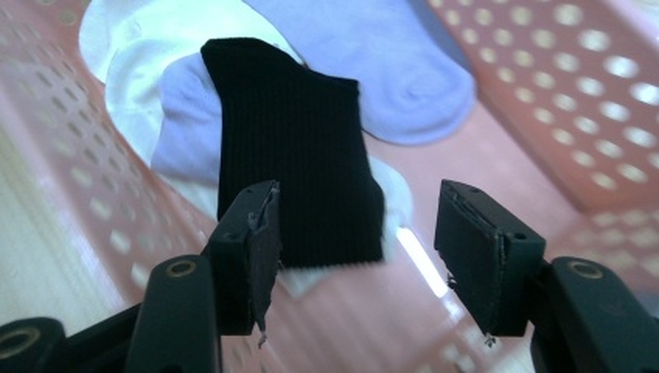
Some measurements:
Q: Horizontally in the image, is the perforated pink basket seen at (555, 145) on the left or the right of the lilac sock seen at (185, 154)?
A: right
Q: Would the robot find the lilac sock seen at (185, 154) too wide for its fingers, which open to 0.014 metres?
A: yes
